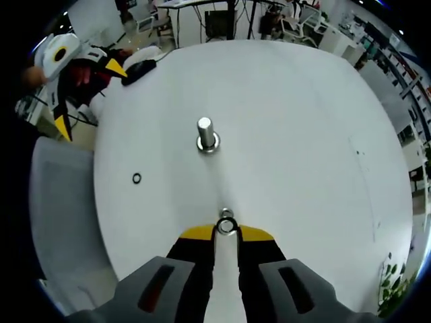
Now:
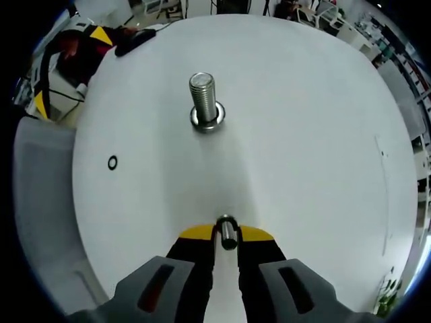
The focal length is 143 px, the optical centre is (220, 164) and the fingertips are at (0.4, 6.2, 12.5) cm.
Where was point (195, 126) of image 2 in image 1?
[200, 150]
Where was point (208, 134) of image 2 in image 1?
[209, 155]
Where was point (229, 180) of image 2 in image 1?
[227, 188]
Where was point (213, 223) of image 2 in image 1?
[213, 223]
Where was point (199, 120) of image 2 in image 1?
[202, 146]
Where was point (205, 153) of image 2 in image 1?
[208, 170]
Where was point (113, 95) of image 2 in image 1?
[127, 123]
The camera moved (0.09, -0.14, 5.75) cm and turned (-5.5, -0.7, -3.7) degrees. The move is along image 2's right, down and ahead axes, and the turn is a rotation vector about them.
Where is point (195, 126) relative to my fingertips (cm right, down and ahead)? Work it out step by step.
Match in image 1: (200, 150)
Lens distortion: small
With the camera's turn undone = (200, 150) rotated by (5.5, 0.7, 3.7) degrees = (203, 135)
Disparity in y = 135 - 126 = 9 px, too small to triangulate
Depth ~ 14.1 cm
Right of the camera ~ -2.6 cm
Down from the camera ~ -3.9 cm
Offset = (right, down, depth) - fingertips = (-2.6, -3.9, 14.1) - (0.4, 6.2, 12.5) = (-3.0, -10.1, 1.6) cm
If I closed now, would that point be between the fingertips? no
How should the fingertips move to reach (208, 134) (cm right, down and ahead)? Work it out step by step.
Match in image 1: (209, 155)
Lens distortion: small
With the camera's turn undone = (209, 155) rotated by (5.5, 0.7, 3.7) degrees = (212, 140)
Disparity in y = 140 - 134 = 6 px, too small to triangulate
Depth ~ 15.2 cm
Right of the camera = (x - centre x) * depth / focal length = (208 - 220) * 15.2 / 143 = -1.3 cm
Down from the camera = (y - centre y) * depth / focal length = (134 - 164) * 15.2 / 143 = -3.2 cm
Offset = (right, down, depth) - fingertips = (-1.3, -3.2, 15.2) - (0.4, 6.2, 12.5) = (-1.7, -9.4, 2.7) cm
If I closed now, would that point be between the fingertips? no
